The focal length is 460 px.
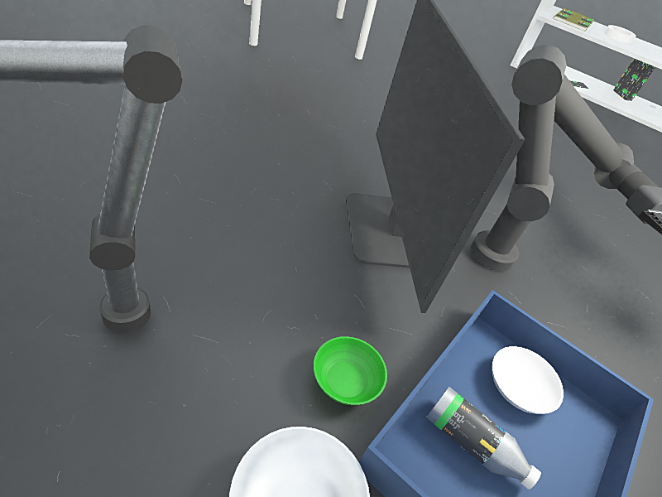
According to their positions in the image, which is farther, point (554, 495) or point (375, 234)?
point (375, 234)

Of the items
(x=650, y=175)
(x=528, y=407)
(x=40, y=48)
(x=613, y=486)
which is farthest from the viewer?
(x=650, y=175)

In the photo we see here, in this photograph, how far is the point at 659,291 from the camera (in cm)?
106.7

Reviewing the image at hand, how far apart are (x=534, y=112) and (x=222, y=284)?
2.053 ft

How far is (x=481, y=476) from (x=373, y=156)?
81.0cm

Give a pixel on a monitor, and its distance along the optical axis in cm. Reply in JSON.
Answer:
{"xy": [433, 157], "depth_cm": 78.6}

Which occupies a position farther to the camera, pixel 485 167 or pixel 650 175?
pixel 650 175

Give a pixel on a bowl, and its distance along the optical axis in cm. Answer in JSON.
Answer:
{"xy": [527, 380], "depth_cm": 80.5}

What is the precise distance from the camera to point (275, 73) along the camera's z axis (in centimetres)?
145.0

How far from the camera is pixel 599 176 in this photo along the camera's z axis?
104.3 centimetres

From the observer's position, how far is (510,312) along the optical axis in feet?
2.75

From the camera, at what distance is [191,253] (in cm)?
86.4

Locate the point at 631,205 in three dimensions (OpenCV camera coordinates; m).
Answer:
(0.624, -0.090, 0.950)

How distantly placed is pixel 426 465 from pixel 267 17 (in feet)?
5.47

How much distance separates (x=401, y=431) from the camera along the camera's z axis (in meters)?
0.70

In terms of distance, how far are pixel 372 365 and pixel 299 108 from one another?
0.84 m

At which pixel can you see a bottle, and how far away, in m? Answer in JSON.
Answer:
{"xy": [482, 438], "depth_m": 0.656}

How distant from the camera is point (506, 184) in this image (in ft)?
4.14

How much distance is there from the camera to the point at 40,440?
593mm

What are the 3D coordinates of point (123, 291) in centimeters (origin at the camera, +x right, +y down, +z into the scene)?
(-30.4, 6.2, 67.2)
